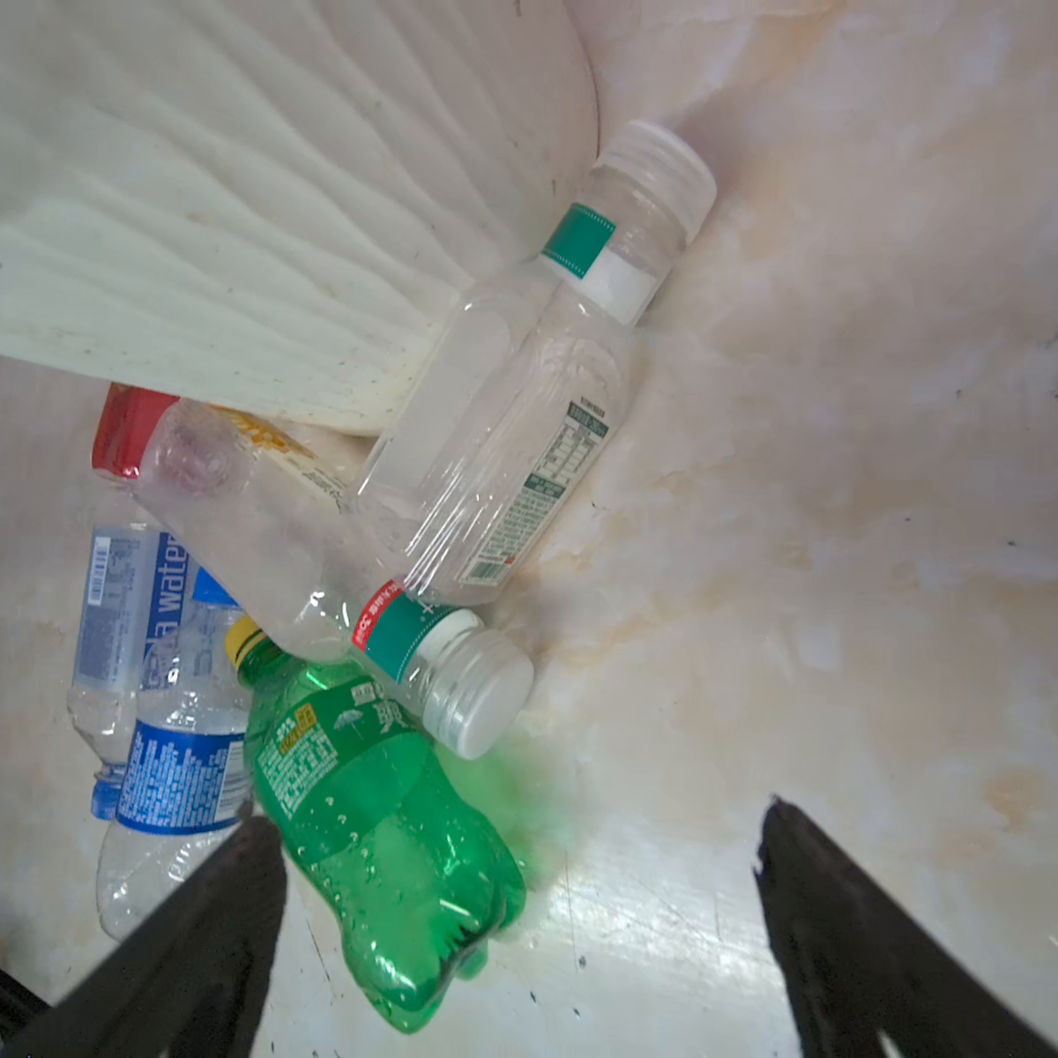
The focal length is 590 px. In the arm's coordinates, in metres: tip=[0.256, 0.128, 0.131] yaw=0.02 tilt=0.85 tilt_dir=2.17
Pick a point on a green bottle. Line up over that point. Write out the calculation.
Green bottle: pixel (412, 868)
Going straight down, the gripper lands at: (723, 747)
Offset right in the image ≈ -0.094 m
Offset up in the image ≈ -0.038 m
Image right, in the arm's axes = (cos(yaw), sin(yaw)) = (cos(0.02), sin(0.02)) = (1.000, 0.020)
Image up, in the arm's axes = (-sin(yaw), cos(yaw)) = (-0.020, 1.000)
Move = offset right · image right + offset up · image up = -0.094 · (1.000, 0.020) + (-0.038) · (-0.020, 1.000) = (-0.093, -0.040) m
Goal = tip + move = (0.256, 0.128) + (-0.093, -0.040) = (0.163, 0.088) m
Distance to move = √((-0.093)² + (-0.040)²) = 0.101 m
Lined up before moving (within 0.02 m)? 0.101 ≥ 0.02, so no
